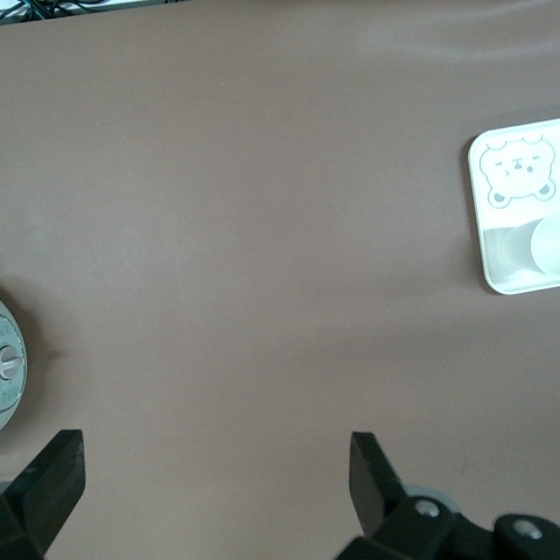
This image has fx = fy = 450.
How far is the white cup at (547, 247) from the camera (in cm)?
53.8
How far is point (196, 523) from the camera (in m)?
0.639
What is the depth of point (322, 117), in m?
0.608
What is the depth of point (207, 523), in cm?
63.9
